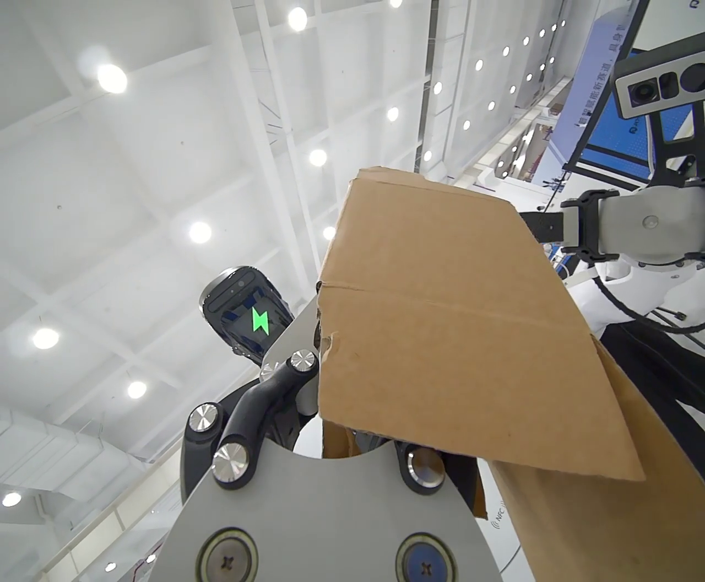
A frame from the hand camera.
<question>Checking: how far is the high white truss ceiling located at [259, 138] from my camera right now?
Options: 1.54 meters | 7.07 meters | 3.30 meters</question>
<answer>3.30 meters</answer>
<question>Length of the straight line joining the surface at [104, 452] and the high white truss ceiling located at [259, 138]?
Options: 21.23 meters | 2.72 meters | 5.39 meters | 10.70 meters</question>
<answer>5.39 meters</answer>
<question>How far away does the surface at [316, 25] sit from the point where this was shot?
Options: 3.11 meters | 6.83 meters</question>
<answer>3.11 meters</answer>
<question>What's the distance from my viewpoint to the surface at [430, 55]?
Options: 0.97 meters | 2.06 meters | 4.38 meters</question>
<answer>4.38 meters</answer>
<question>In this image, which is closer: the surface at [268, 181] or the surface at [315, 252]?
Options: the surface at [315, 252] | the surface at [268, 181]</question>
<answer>the surface at [268, 181]</answer>
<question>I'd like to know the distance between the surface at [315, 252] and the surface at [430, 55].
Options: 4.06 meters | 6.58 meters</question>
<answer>4.06 meters</answer>
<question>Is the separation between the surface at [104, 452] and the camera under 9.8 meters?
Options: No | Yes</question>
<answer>Yes</answer>
